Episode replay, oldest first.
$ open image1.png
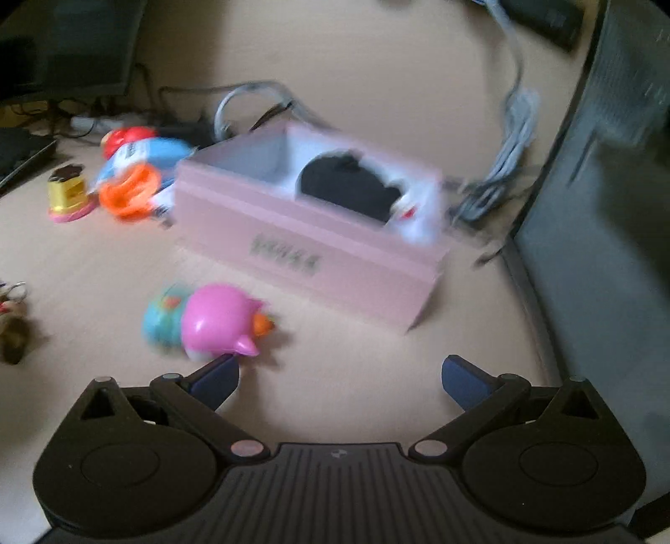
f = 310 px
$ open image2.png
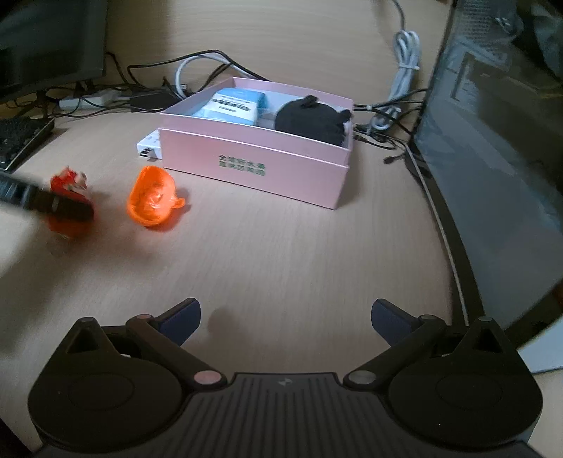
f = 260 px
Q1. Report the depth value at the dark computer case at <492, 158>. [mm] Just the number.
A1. 166

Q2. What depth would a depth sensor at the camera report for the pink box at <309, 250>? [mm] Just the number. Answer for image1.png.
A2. 197

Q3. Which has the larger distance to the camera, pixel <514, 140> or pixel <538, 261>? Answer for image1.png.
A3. pixel <514, 140>

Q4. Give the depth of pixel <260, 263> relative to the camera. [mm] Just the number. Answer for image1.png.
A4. 214

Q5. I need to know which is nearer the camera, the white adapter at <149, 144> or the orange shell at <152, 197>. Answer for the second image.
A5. orange shell

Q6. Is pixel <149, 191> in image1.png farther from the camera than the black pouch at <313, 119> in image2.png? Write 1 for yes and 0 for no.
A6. 0

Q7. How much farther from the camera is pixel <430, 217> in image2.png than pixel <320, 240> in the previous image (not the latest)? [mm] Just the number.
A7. 88

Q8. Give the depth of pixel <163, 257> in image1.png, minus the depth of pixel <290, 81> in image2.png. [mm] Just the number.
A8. -194

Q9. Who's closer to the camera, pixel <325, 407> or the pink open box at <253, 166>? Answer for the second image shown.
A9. pixel <325, 407>

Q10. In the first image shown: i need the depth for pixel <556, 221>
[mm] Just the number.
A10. 247

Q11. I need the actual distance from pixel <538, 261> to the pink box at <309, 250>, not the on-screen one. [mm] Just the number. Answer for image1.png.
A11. 221

